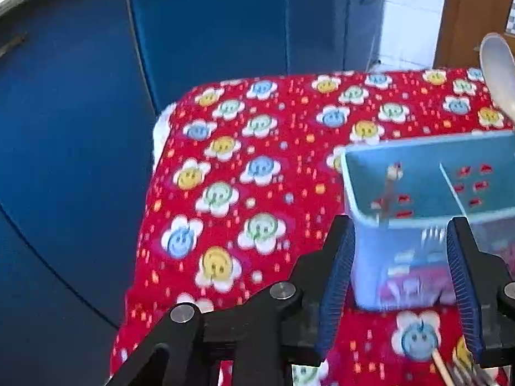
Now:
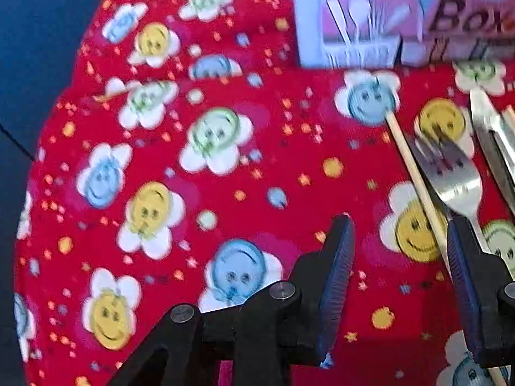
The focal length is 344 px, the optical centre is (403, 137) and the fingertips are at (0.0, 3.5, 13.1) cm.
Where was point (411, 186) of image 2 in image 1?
out of view
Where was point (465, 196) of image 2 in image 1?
out of view
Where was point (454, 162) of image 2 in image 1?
[483, 383]
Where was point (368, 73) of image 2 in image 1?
[415, 315]
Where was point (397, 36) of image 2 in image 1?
[438, 290]
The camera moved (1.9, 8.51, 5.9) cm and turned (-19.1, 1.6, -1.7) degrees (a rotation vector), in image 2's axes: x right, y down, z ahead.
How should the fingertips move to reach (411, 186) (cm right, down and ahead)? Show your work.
Same point in image 1: out of view, so can't triangulate
Estimated depth: about 16.3 cm
Right of the camera = (x - centre x) * depth / focal length = (411 - 403) * 16.3 / 344 = 0.4 cm
Down from the camera = (y - centre y) * depth / focal length = (186 - 137) * 16.3 / 344 = 2.3 cm
Offset = (right, down, depth) - fingertips = (0.4, 2.3, 16.3) - (0.0, 3.5, 13.1) = (0.4, -1.2, 3.2) cm
Between the fingers? no
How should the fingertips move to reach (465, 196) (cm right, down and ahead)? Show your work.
Same point in image 1: out of view, so can't triangulate
Estimated depth: about 15.5 cm
Right of the camera = (x - centre x) * depth / focal length = (465 - 403) * 15.5 / 344 = 2.8 cm
Down from the camera = (y - centre y) * depth / focal length = (196 - 137) * 15.5 / 344 = 2.7 cm
Offset = (right, down, depth) - fingertips = (2.8, 2.7, 15.5) - (0.0, 3.5, 13.1) = (2.8, -0.8, 2.4) cm
Between the fingers? no
